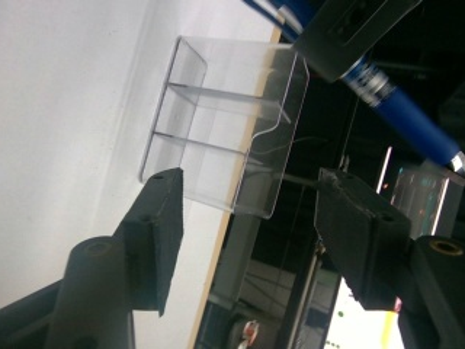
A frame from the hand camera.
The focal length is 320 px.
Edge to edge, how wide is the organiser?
roughly 0.116 m
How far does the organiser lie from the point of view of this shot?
Close to 0.233 m.
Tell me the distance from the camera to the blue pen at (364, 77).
About 0.128 m.
